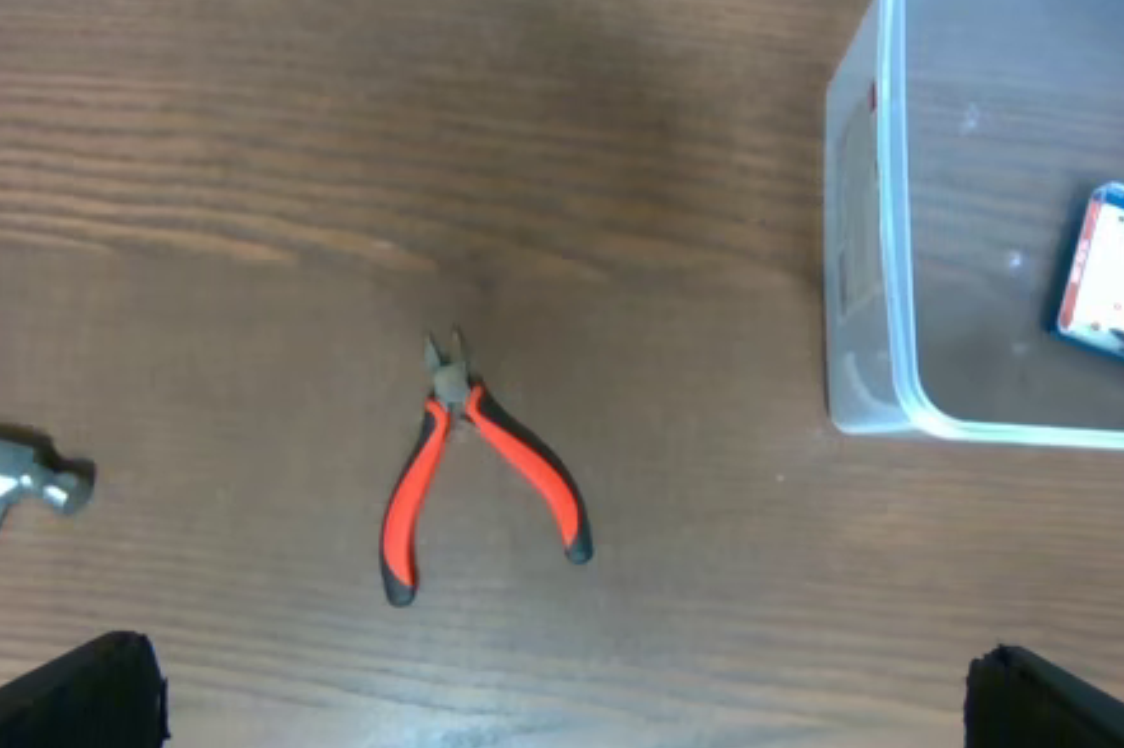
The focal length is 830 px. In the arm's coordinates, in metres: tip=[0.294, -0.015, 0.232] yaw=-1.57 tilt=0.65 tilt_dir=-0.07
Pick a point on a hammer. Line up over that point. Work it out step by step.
Hammer: at (21, 471)
Where the gripper would land: (531, 588)
Offset right in the picture ≈ -0.199 m
Offset up in the picture ≈ 0.043 m
Picture right, in the arm's axes = (cos(yaw), sin(yaw)) = (cos(-1.57), sin(-1.57)) = (0.001, -1.000)
Picture up, in the arm's axes = (-sin(yaw), cos(yaw)) = (1.000, 0.001)
Move = offset right × picture right + offset up × picture up = -0.199 × (0.001, -1.000) + 0.043 × (1.000, 0.001) = (0.043, 0.199) m
Goal = tip + move = (0.294, -0.015) + (0.043, 0.199) = (0.337, 0.184) m
Distance to move = √(0.043² + 0.199²) = 0.204 m
Lined up before the move (within 0.02 m)? 0.204 ≥ 0.02, so no
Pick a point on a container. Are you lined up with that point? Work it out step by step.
Container: at (1074, 62)
Where the gripper would land: (531, 588)
Offset right in the picture ≈ 0.242 m
Offset up in the picture ≈ 0.232 m
Picture right, in the arm's axes = (cos(yaw), sin(yaw)) = (cos(-1.57), sin(-1.57)) = (0.001, -1.000)
Picture up, in the arm's axes = (-sin(yaw), cos(yaw)) = (1.000, 0.001)
Move = offset right × picture right + offset up × picture up = 0.242 × (0.001, -1.000) + 0.232 × (1.000, 0.001) = (0.232, -0.242) m
Goal = tip + move = (0.294, -0.015) + (0.232, -0.242) = (0.526, -0.257) m
Distance to move = √(0.232² + (-0.242)²) = 0.335 m
Lined up (within 0.02 m)? 0.335 ≥ 0.02, so no
